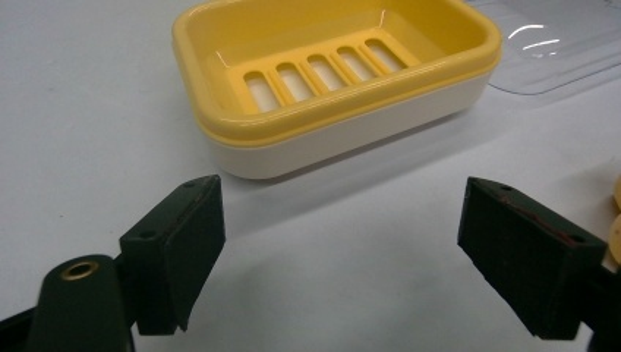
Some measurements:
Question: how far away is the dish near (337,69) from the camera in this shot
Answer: 16.4 centimeters

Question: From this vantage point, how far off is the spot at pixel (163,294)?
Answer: 6.4 centimeters

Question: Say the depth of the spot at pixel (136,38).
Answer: 20.3 centimeters

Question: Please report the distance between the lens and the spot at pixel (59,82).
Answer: 17.8 centimeters

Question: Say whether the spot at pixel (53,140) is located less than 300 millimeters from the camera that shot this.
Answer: yes

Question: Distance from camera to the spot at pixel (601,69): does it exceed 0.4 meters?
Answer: no

